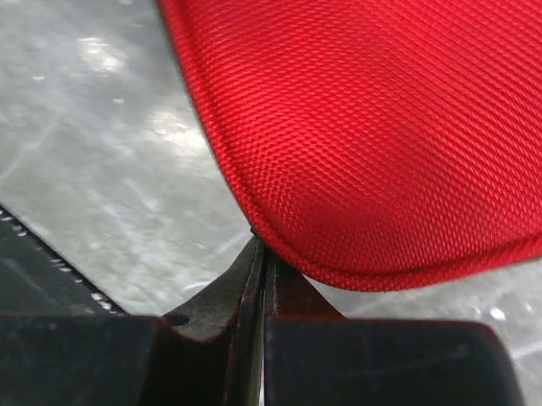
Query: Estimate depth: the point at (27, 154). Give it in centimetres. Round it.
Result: 20
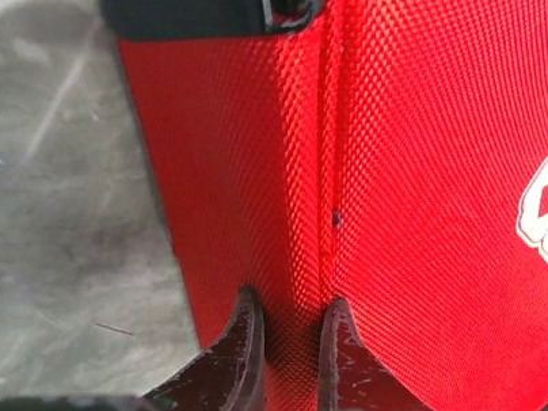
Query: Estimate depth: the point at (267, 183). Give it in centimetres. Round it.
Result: 12
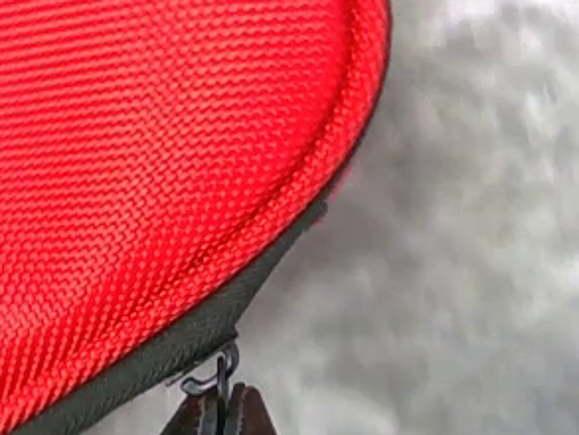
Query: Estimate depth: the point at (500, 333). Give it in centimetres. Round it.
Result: 20
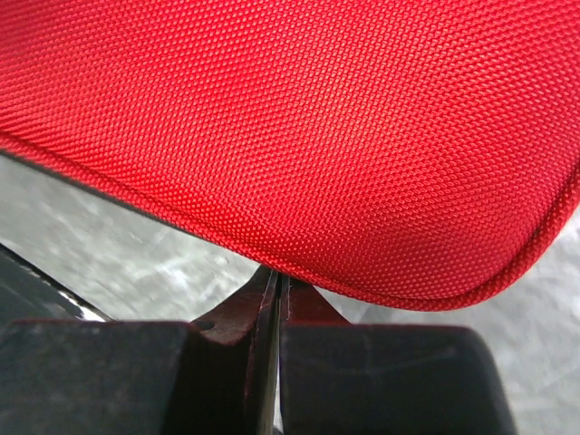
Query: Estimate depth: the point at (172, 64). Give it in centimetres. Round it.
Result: 11
